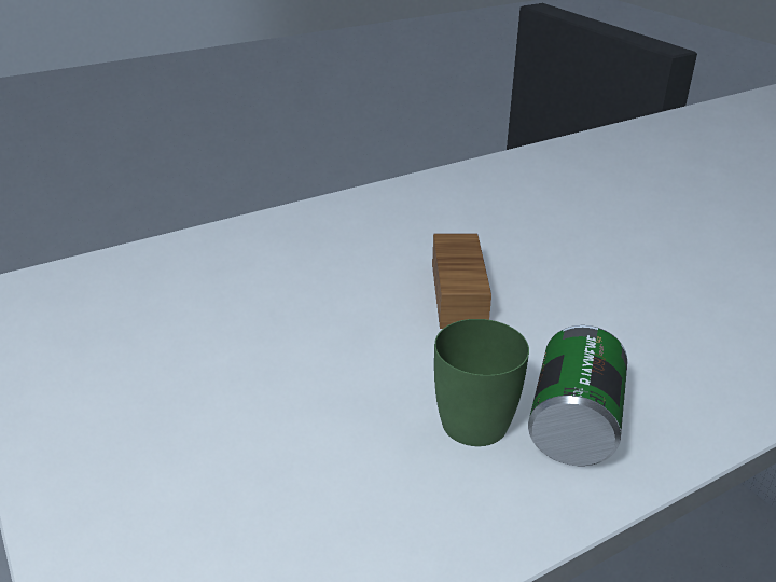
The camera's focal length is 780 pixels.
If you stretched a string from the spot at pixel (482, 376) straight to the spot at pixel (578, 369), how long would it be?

~87 mm

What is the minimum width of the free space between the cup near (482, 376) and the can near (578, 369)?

~11 mm

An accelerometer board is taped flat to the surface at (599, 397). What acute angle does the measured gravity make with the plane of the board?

~66°

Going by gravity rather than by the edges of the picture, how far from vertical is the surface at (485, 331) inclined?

~1°

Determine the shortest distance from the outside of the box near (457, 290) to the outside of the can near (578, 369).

~95 mm

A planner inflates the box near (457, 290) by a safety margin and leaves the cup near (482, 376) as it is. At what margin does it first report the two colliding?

~106 mm

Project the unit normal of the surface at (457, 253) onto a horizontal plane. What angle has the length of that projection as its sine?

~0°

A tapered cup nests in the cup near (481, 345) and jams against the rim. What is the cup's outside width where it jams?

~77 mm

